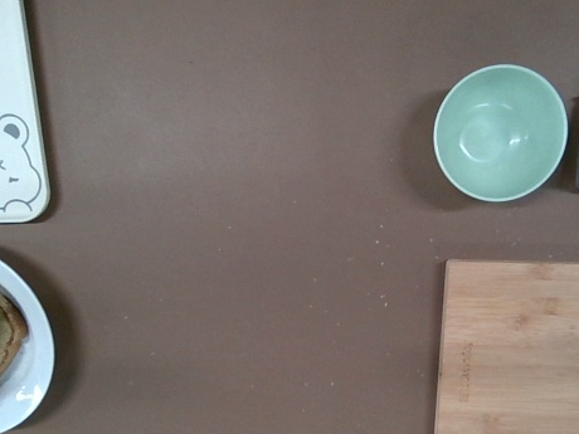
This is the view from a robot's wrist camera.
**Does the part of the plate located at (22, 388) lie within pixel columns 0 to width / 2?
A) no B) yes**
B) yes

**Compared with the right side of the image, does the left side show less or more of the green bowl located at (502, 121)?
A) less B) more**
A) less

